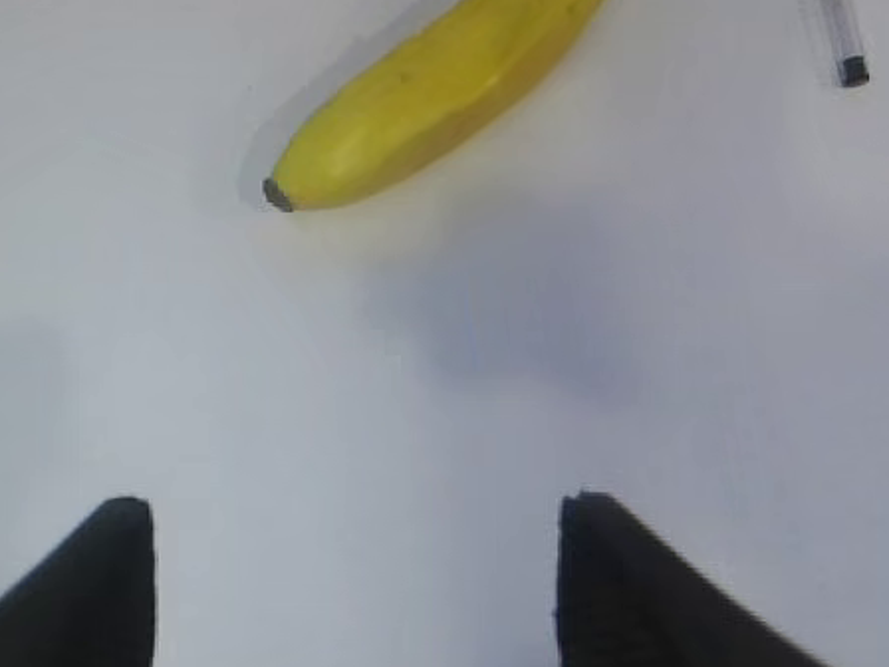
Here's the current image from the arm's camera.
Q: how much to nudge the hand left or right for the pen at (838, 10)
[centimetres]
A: right by 17.4 cm
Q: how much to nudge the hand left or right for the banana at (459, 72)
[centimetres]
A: right by 3.4 cm
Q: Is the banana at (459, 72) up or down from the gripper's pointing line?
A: up
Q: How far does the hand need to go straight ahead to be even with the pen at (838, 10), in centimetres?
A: 26.7 cm
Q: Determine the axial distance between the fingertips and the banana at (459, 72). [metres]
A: 0.207 m
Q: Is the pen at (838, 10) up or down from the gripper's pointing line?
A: up
